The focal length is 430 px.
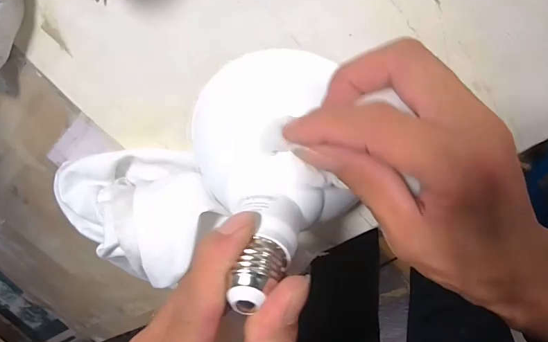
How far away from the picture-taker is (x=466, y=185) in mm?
146

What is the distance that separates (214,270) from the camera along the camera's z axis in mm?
163

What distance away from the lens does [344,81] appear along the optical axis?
18.1 cm

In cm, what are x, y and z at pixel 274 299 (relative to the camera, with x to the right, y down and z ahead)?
(0.0, 4.9, 15.8)

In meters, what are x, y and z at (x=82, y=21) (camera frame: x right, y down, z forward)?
(-0.121, -0.096, 0.239)

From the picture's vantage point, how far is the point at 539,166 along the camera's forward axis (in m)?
0.580

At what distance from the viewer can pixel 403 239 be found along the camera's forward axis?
0.177 meters

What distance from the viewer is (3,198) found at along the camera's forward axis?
1.205 ft

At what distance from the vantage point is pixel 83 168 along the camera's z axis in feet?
0.927

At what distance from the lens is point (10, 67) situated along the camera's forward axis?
0.270 m

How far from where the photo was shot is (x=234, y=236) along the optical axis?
0.550 feet
